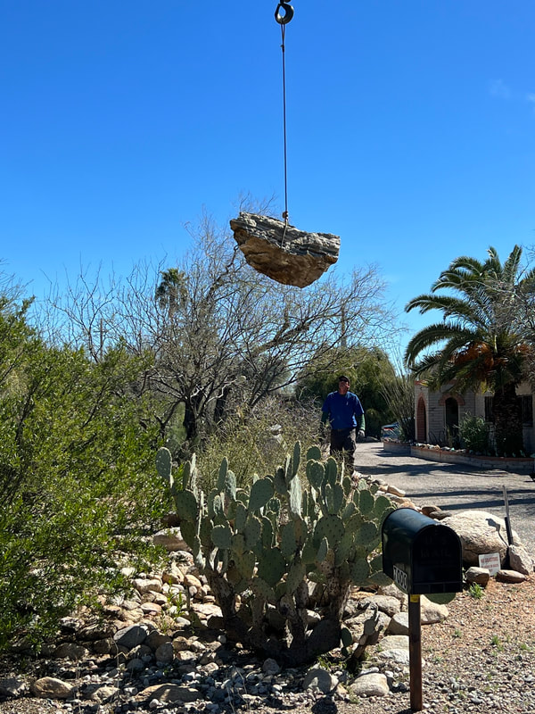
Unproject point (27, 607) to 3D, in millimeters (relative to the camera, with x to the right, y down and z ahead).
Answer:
(-1428, 1487, 3820)

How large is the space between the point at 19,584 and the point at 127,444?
41.2 inches

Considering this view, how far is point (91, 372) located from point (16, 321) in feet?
2.07

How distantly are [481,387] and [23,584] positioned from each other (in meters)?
20.3

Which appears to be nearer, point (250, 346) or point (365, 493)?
point (365, 493)

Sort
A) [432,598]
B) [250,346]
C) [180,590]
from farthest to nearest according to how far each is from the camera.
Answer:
[250,346], [180,590], [432,598]

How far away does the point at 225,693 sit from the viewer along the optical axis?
364cm

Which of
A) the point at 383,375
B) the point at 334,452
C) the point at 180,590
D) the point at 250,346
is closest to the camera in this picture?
the point at 180,590

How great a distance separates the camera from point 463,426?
71.1ft

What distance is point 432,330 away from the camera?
20.5 meters

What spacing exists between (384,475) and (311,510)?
462 inches

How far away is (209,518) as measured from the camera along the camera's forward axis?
170 inches

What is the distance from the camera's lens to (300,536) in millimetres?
4090

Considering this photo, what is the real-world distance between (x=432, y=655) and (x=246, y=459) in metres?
3.84

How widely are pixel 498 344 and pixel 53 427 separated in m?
17.1

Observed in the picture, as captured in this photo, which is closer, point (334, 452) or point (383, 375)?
point (334, 452)

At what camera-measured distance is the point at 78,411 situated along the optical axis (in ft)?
14.8

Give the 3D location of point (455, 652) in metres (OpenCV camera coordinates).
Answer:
(1.23, 1.93, 4.20)

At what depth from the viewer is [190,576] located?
5641 mm

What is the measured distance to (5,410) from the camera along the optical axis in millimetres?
4164

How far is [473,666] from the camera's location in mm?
3975

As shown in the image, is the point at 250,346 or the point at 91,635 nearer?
the point at 91,635

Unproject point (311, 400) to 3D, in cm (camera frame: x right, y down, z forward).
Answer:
(90, 88, 1307)
